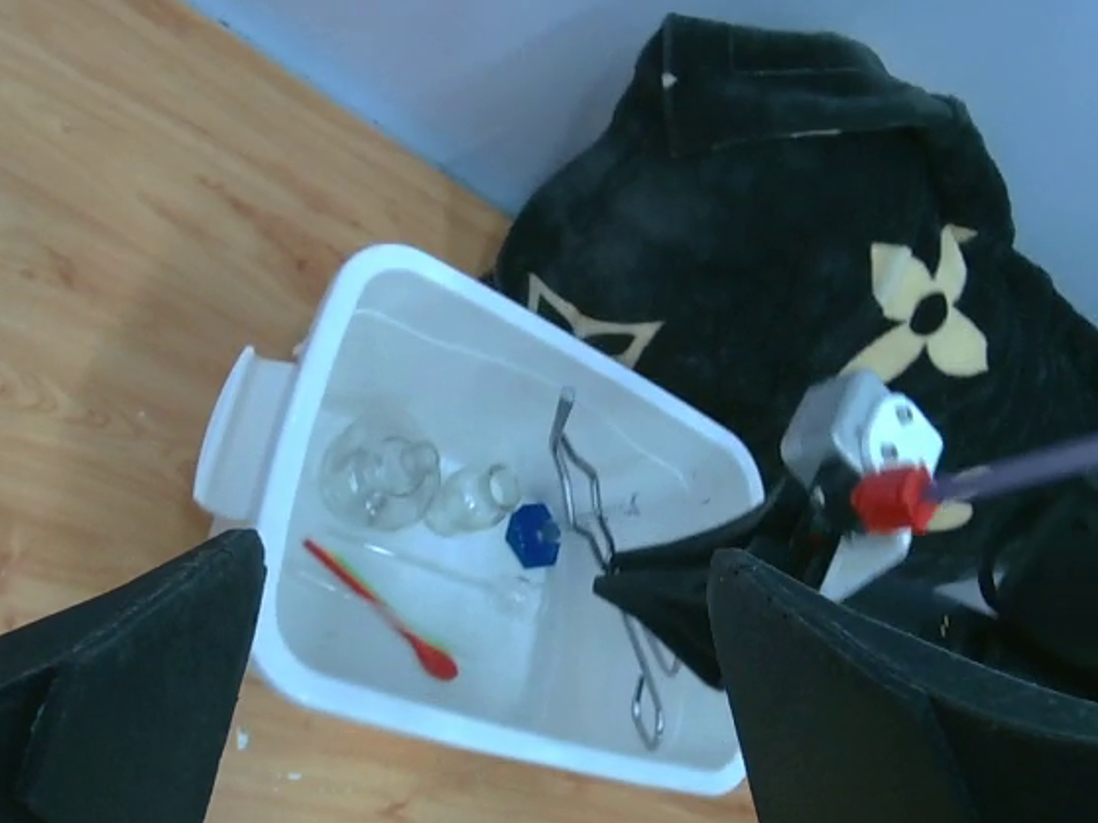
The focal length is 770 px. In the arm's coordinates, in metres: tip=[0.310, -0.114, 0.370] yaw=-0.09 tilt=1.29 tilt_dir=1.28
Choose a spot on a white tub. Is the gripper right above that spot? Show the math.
White tub: pixel (416, 337)
Spot straight below the gripper: (114, 670)
Offset right in the image ~ 0.107 m
Offset up in the image ~ 0.188 m
Image right, in the arm's axes = (cos(yaw), sin(yaw)) = (cos(-0.09), sin(-0.09)) = (0.996, -0.090)
Image up, in the arm's axes = (-sin(yaw), cos(yaw)) = (0.090, 0.996)
Move = offset right * image right + offset up * image up = 0.107 * (0.996, -0.090) + 0.188 * (0.090, 0.996) = (0.123, 0.178) m
New position = tip + move = (0.310, -0.114) + (0.123, 0.178) = (0.433, 0.064) m
Distance to move = sqrt(0.123**2 + 0.178**2) = 0.216 m
Lined up (within 0.02 m)? 0.216 >= 0.02, so no
